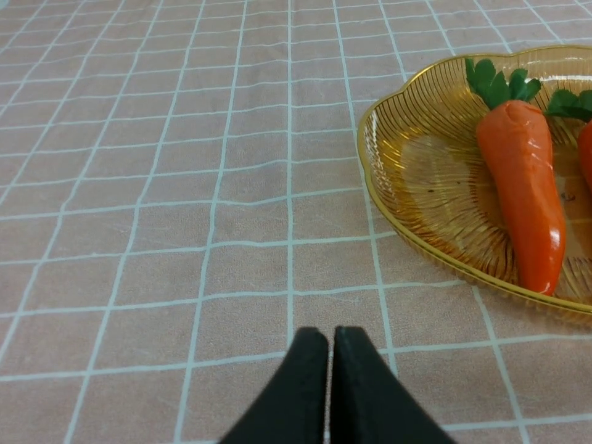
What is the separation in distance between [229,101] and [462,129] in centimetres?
18.7

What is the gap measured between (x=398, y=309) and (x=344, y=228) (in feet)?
0.22

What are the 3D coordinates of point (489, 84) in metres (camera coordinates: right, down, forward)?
(0.126, -0.090, 0.360)

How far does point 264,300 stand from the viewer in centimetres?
29.0

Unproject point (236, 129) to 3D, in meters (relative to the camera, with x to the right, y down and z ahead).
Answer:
(-0.044, -0.069, 0.420)

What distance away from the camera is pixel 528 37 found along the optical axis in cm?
48.7

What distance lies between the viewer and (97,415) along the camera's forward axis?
0.25 metres

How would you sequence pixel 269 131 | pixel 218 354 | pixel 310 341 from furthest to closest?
1. pixel 269 131
2. pixel 218 354
3. pixel 310 341

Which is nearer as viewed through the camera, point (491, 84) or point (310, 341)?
point (310, 341)

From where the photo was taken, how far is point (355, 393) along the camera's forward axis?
87 mm

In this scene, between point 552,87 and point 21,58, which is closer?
point 552,87

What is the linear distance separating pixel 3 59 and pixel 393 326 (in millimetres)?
474

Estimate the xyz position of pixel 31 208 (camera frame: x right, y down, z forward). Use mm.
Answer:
(-170, -9, 367)

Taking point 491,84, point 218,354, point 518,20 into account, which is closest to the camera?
point 218,354

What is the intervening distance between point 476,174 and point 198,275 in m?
0.18

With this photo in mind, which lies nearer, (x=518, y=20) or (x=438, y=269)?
(x=438, y=269)

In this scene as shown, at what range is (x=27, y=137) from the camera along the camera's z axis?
1.425 feet

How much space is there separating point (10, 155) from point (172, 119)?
11.8 cm

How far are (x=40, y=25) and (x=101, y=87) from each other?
18.2 centimetres

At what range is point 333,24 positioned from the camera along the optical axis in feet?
1.80

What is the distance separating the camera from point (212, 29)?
1.854 ft

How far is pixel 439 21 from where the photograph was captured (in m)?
0.53

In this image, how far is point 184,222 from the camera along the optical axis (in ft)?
1.12
